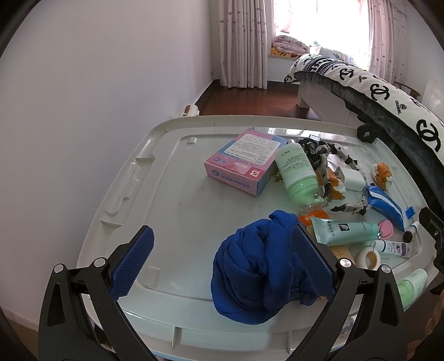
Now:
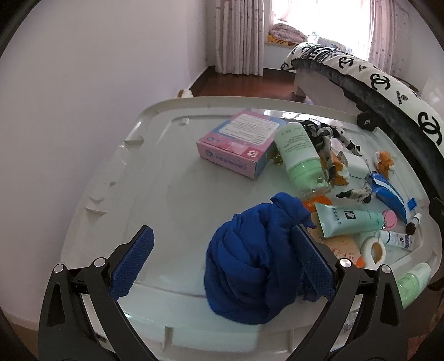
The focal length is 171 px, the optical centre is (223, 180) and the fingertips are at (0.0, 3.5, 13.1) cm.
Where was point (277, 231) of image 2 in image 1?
[272, 242]
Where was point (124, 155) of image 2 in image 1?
[136, 171]
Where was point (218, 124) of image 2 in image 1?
[224, 144]
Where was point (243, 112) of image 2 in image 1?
[247, 132]
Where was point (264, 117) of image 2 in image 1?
[266, 136]
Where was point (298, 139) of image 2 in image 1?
[296, 159]
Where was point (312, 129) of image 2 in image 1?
[311, 147]
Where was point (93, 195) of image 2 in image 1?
[108, 209]
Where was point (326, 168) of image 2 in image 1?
[322, 185]
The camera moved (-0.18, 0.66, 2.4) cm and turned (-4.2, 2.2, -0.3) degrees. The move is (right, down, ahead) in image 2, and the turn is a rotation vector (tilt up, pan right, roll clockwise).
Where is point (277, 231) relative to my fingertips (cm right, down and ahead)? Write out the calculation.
Same point in image 1: (272, 242)
Lens distortion: small
Corrected for the turn = (272, 242) rotated by (4.2, -2.2, 0.3) degrees = (264, 228)
Shift in x = 264 - 277 = -13 px
Pixels from centre = 264 - 223 = 41 px
Depth = (focal length * move right - pixels from centre * move ahead) / shift = (171 * (-0.18) - 41 * 2.4) / (-13) = (-30.78 - 98.4) / (-13) = -129.18 / (-13) = 9.9 cm
Right of the camera: about 3.4 cm
Down from the camera: about 3.1 cm
Offset = (right, down, depth) - fingertips = (3.4, 3.1, 9.9) - (0.0, 3.5, 13.1) = (3.4, -0.4, -3.2) cm
Between the fingers? maybe
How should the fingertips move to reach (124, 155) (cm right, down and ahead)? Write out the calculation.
Same point in image 1: (136, 171)
Lens distortion: too large to triangulate
Estimated depth: about 27.1 cm
Right of the camera: about -18.0 cm
Down from the camera: about -4.7 cm
Offset = (right, down, depth) - fingertips = (-18.0, -4.7, 27.1) - (0.0, 3.5, 13.1) = (-18.0, -8.2, 14.0) cm
Between the fingers? no
